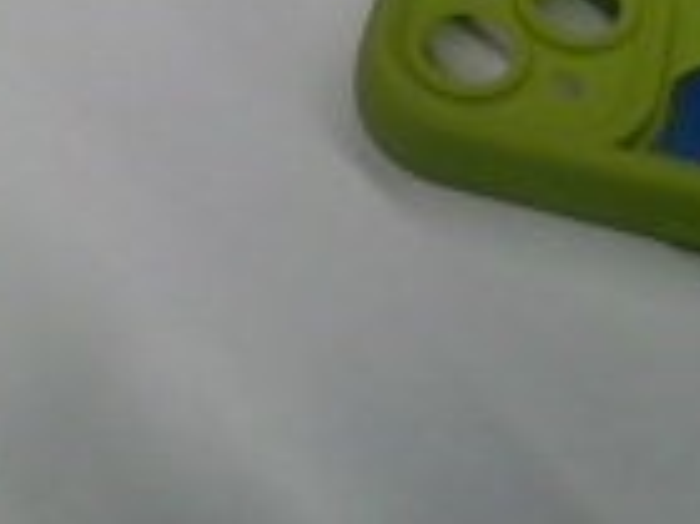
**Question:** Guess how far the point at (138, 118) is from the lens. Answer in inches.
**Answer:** roughly 6.1 in

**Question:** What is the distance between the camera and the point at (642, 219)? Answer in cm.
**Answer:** roughly 14.5 cm

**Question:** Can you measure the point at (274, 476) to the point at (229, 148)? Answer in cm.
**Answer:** roughly 4.7 cm

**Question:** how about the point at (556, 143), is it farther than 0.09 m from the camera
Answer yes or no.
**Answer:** yes

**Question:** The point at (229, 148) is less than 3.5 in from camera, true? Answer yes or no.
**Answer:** no

